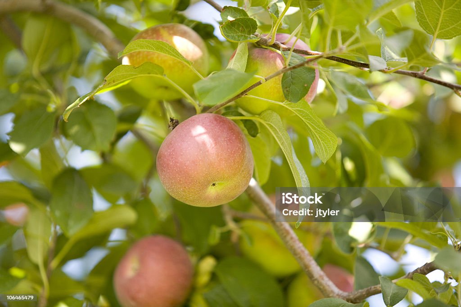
Estimate how far from the lens point column 181, row 151 is.
A. 23.9 centimeters B. 102.5 centimeters C. 11.6 centimeters D. 49.5 centimeters
Answer: D
which is nearer, point column 59, row 8 or the green leaf at column 116, row 81
A. the green leaf at column 116, row 81 B. point column 59, row 8
Answer: A
Not the pixel distance, the real one: how far is the green leaf at column 116, row 81 from the apple at column 205, row 161?
A. 3.4 centimeters B. 4.8 centimeters C. 9.5 centimeters D. 6.7 centimeters
Answer: C
I'm wondering how far point column 181, row 151 is from point column 50, row 260.
A. 30.3 centimeters B. 16.3 centimeters C. 8.8 centimeters
Answer: A
